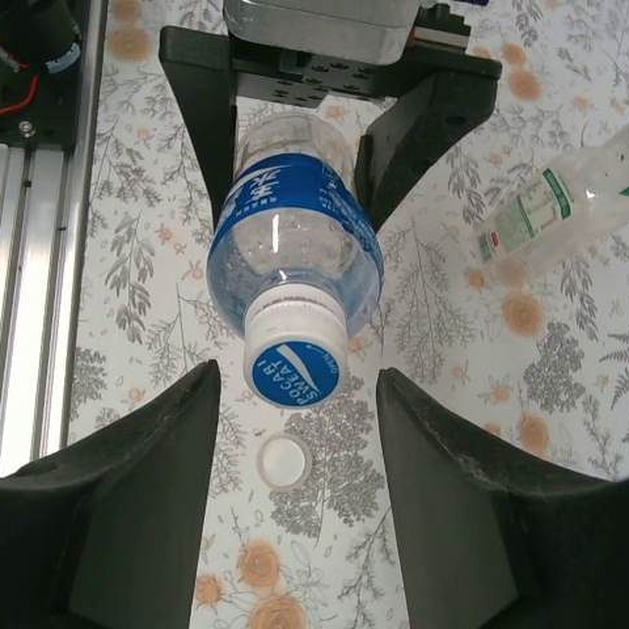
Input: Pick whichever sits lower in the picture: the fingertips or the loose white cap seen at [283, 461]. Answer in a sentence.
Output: The loose white cap seen at [283, 461] is lower in the picture.
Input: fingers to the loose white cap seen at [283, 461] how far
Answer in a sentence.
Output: The distance separating the loose white cap seen at [283, 461] from the fingertips is 10.2 inches.
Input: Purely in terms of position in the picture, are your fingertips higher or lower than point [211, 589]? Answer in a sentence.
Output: The fingertips are higher in the picture.
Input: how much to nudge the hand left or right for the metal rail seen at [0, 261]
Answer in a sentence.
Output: The lateral shift required before the jaws line up with the metal rail seen at [0, 261] is 9.2 inches to the left.
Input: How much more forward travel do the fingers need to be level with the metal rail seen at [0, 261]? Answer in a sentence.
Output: The along-axis distance from the fingertips to the metal rail seen at [0, 261] works out to 7.9 inches.
